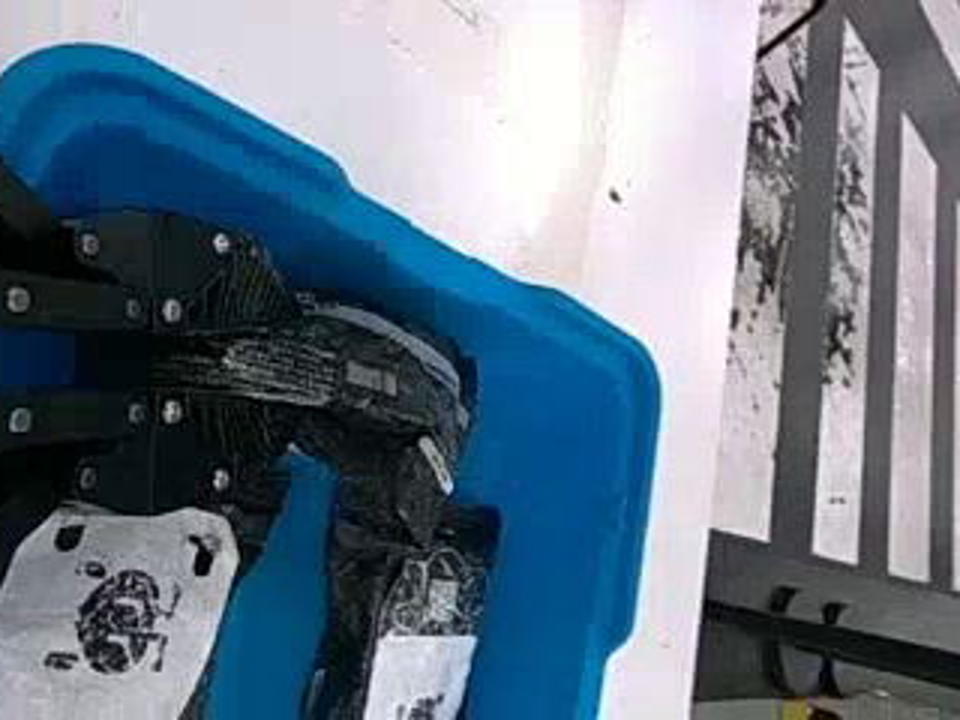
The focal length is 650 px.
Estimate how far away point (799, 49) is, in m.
2.459
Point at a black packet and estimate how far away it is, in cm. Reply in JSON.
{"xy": [403, 589], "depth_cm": 22.6}
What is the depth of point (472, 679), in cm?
27.0
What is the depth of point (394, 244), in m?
0.203
